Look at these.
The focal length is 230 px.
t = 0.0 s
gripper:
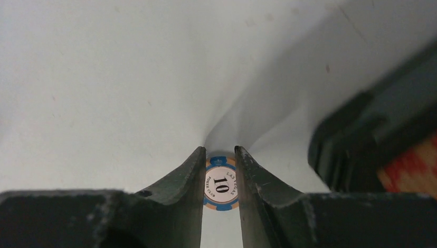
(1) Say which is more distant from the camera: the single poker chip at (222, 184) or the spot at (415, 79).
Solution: single poker chip at (222, 184)
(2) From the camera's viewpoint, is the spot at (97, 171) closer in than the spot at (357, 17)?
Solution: No.
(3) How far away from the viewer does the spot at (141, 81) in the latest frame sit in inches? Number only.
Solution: 5.6
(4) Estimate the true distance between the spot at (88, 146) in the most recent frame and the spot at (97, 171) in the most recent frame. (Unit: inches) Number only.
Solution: 0.7
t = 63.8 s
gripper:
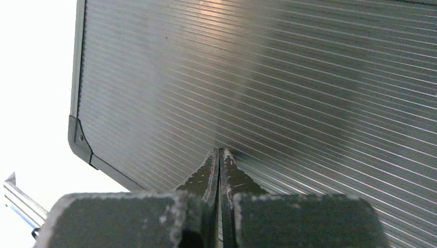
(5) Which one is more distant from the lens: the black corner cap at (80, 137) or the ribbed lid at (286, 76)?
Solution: black corner cap
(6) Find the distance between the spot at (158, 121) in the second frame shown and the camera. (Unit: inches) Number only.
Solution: 7.0
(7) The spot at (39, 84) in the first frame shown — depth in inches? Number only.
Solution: 5.7
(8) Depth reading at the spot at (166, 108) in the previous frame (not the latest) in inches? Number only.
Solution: 5.7
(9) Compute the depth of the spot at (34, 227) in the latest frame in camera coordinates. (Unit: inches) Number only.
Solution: 22.0
